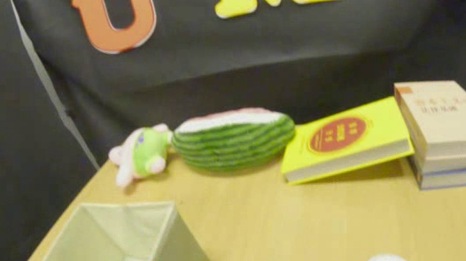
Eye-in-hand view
**Question:** Estimate the true distance between the plush toy near (x=141, y=153) and the storage box near (x=114, y=257). (Unit: cm)
**Answer:** 33.3 centimeters

**Question:** The plush toy or the table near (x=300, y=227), farther from camera?
**Answer:** the plush toy

**Question:** How far is the watermelon cushion from me, looking through this camera (cm)?
**Answer:** 62.2 centimeters

**Question:** Okay, and how long is the watermelon cushion (cm)?
**Answer:** 29.7 centimeters

**Question:** Roughly how far is the yellow book near (x=346, y=140) from the table in the actual scene (cm)?
**Answer:** 22.4 centimeters

**Question:** Which sits closer to the camera, the storage box or the yellow book, in this frame?
**Answer:** the storage box

